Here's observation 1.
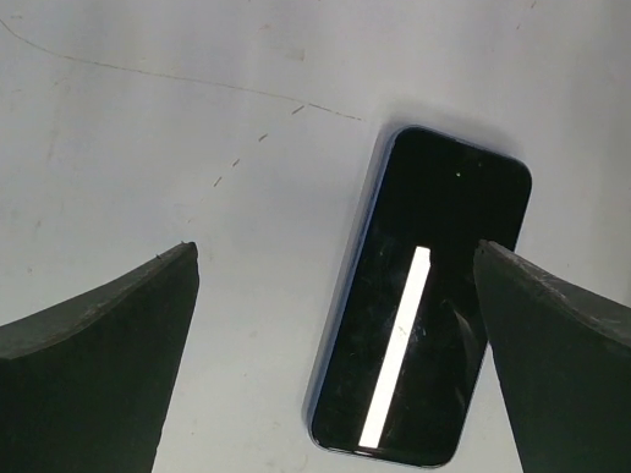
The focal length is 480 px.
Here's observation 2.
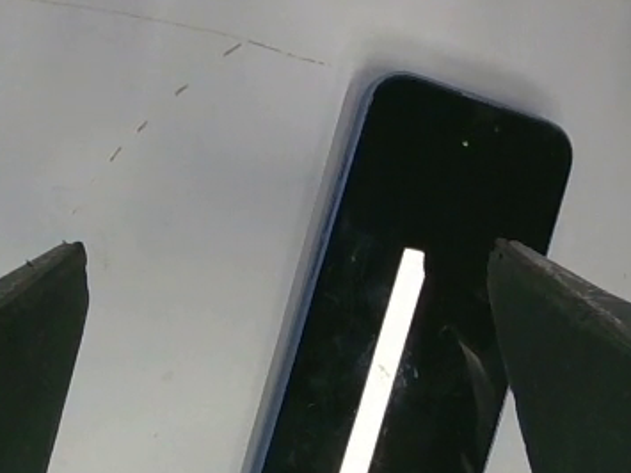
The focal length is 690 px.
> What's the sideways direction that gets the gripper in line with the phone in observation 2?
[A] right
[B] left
A
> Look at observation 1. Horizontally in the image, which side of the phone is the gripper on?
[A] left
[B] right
A
